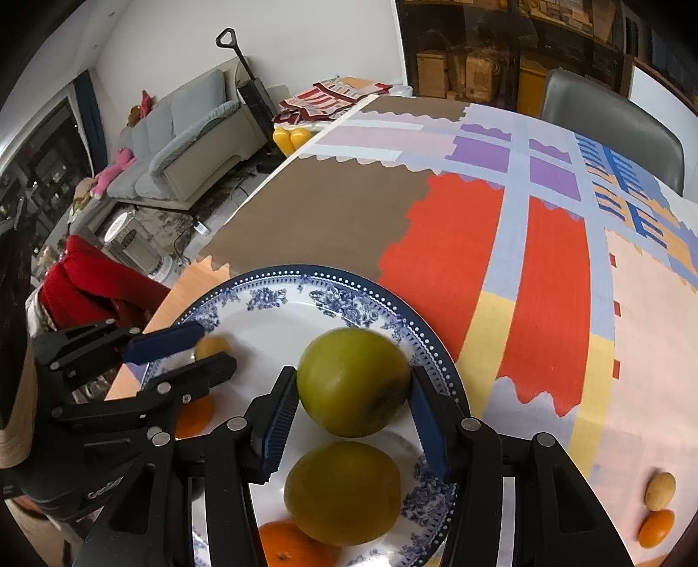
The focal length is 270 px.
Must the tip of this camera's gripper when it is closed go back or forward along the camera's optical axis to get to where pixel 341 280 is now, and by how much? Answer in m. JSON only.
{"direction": "forward", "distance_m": 0.035}

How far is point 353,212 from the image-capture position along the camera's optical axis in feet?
0.710

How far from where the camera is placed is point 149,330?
189 millimetres

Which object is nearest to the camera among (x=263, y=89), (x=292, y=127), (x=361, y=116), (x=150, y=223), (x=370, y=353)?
(x=370, y=353)

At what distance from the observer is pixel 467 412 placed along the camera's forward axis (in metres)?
0.113

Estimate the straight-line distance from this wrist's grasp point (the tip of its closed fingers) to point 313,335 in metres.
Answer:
0.041

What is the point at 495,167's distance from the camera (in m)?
0.223

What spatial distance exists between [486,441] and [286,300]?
139 mm

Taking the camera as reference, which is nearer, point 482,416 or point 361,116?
point 482,416

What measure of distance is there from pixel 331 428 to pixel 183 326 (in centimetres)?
11.8

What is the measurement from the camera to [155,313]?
0.649 feet

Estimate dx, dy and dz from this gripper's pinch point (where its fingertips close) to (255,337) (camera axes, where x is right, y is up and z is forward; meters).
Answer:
(-0.064, 0.013, 0.035)

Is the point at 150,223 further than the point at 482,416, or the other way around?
the point at 150,223

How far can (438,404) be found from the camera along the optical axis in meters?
0.086

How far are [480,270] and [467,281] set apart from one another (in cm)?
1.4

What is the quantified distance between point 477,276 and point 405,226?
0.068 m

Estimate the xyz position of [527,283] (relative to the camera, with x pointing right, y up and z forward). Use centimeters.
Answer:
(11.7, 1.2, 15.4)

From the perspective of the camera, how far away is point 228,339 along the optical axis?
0.546 feet

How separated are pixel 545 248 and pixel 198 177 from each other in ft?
5.913

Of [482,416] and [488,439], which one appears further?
[482,416]

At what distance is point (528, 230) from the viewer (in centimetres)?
17.6

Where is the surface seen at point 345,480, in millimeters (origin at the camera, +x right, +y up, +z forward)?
(-3, -64, 80)

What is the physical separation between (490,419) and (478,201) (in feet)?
0.562

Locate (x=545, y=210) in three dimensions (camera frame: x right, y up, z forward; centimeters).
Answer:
(17.0, 7.9, 18.3)

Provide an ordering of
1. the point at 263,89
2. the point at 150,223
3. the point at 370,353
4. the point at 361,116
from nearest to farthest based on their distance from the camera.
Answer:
the point at 370,353 < the point at 361,116 < the point at 263,89 < the point at 150,223

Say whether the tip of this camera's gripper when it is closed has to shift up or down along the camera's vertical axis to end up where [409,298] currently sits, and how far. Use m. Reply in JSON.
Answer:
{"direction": "up", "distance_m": 0.038}

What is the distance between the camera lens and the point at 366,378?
97 mm
